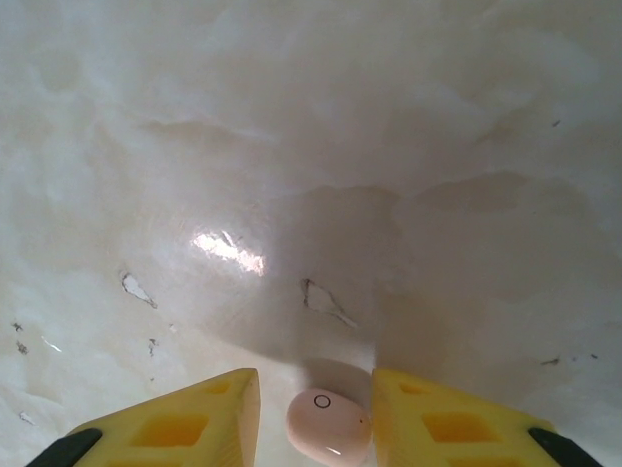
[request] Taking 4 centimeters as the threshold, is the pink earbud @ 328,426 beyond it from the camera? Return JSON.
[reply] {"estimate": true}
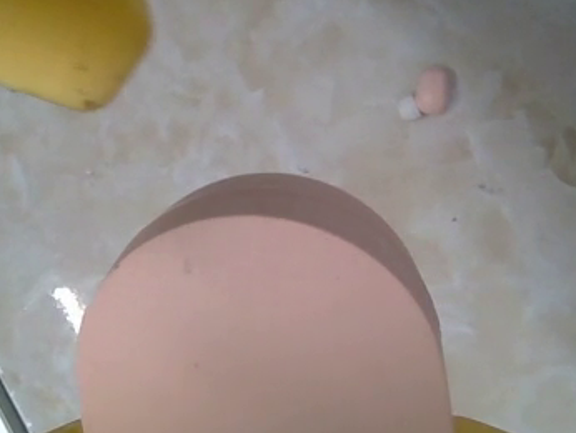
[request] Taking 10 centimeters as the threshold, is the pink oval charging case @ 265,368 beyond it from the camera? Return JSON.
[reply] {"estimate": false}
